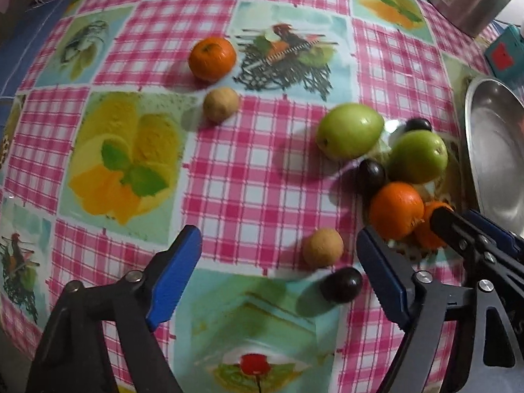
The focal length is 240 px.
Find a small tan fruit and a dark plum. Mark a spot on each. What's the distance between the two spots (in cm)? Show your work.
Small tan fruit: pixel (322, 246), depth ≈ 13.2 cm
Dark plum: pixel (341, 284), depth ≈ 12.7 cm
Gap across the image ≈ 2.8 cm
Depth gap = 13.2 − 12.7 = 0.5 cm
Distance = √(gap across the image² + depth gap²) = √(2.8² + 0.5²) = 2.8 cm
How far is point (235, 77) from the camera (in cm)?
18.2
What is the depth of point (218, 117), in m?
0.16
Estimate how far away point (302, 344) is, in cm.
12.9
